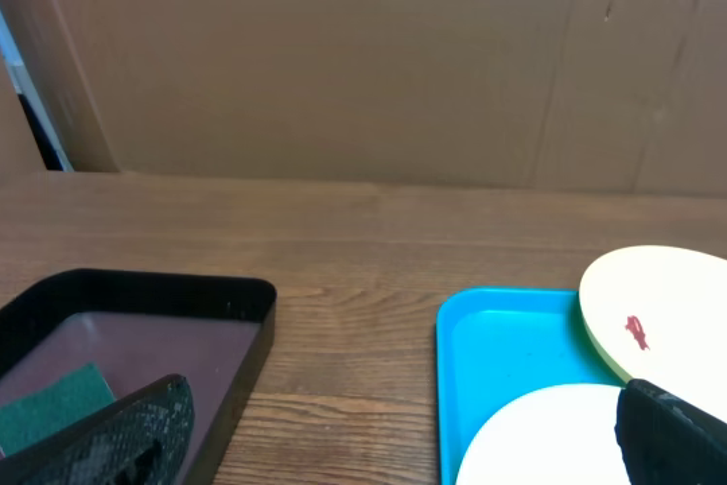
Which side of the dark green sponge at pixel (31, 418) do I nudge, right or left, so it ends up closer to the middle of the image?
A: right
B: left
B

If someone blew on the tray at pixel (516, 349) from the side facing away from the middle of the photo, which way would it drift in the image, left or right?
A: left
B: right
A

